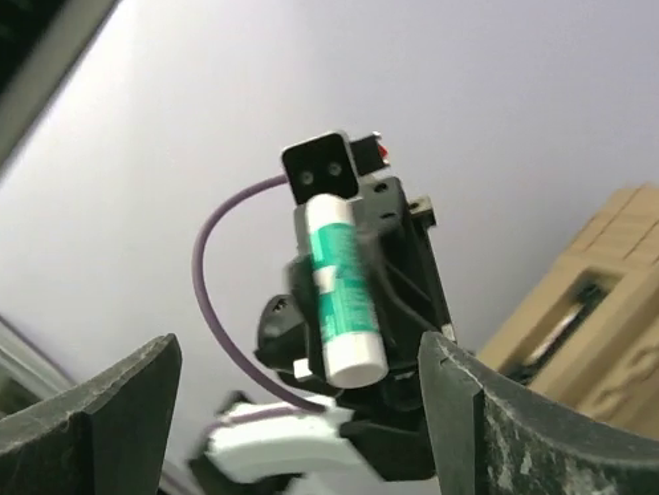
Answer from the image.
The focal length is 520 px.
### Quick check: how far is the spot at (462, 461) from the spot at (420, 356) (cm)? Just the number.
4.4

### In this photo, does the spot at (420, 356) lie less than 9.7cm from the point the shot was taken from?
No.

### What's the spatial distance between the spot at (253, 181) and the spot at (96, 126) (cm)? Just the number.
24.6

### What's the length of the vector from the spot at (345, 347) to the spot at (15, 345) (cm)? Just the number.
76.5

### farther from camera: the spot at (462, 461) or the spot at (345, 347)?
spot at (345, 347)

